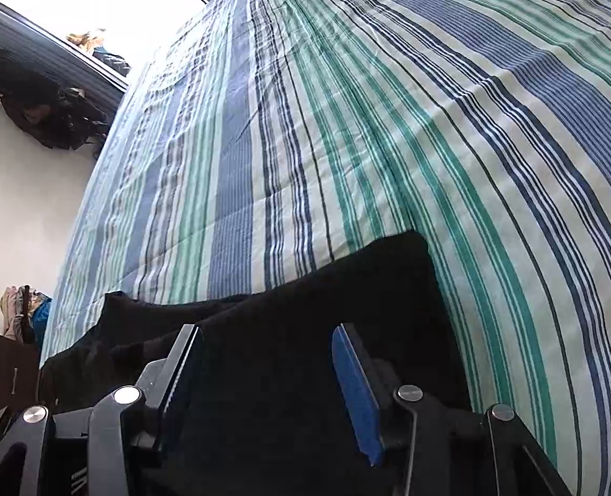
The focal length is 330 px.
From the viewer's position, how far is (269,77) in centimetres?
43.1

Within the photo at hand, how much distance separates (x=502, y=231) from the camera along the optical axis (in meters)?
0.166

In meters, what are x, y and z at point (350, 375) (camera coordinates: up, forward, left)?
(-0.038, 0.093, -0.014)

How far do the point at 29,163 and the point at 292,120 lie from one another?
2.489m

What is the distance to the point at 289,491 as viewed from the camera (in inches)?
6.25

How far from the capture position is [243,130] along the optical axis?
1.324ft

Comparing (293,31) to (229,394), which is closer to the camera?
(229,394)

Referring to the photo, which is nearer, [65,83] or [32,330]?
[32,330]

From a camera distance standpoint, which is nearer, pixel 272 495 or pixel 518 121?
pixel 272 495

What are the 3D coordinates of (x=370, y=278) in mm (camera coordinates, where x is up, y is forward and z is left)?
(-17, 181, -37)

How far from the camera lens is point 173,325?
0.921 feet

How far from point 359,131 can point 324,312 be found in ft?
0.572

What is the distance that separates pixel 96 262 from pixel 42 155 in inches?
86.22

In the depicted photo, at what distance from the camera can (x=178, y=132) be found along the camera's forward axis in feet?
1.808

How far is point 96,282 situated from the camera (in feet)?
1.665

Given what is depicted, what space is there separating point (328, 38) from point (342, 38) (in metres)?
0.033

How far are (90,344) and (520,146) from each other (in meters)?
0.513

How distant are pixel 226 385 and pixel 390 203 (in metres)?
0.173

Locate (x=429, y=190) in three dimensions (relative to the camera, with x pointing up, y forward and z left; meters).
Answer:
(0.039, 0.208, -0.084)

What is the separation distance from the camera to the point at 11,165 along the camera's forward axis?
157.2cm

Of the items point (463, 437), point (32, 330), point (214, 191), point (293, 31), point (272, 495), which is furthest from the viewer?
point (32, 330)

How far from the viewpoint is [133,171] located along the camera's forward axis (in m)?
0.624

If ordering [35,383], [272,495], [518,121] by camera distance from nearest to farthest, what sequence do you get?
1. [272,495]
2. [518,121]
3. [35,383]
